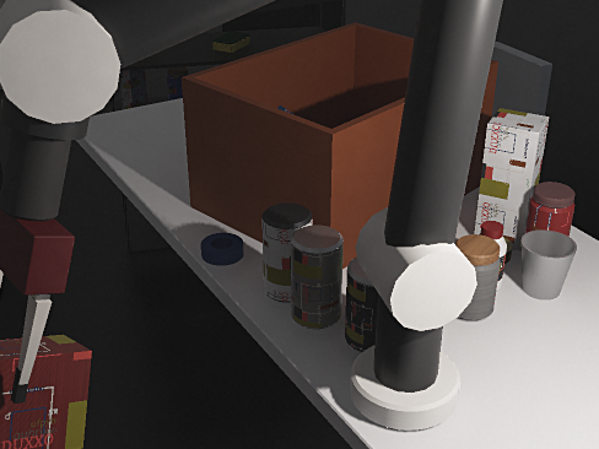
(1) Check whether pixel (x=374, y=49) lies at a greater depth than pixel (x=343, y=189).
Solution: Yes.
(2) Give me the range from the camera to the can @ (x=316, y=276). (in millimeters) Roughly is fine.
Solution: 1056 millimetres.
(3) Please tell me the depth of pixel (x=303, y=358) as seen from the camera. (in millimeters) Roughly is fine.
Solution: 1049 millimetres.
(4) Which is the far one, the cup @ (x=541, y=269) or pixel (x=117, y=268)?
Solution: Pixel (x=117, y=268).
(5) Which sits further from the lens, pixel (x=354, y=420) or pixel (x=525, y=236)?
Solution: Pixel (x=525, y=236).
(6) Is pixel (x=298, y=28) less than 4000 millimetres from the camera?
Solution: Yes.
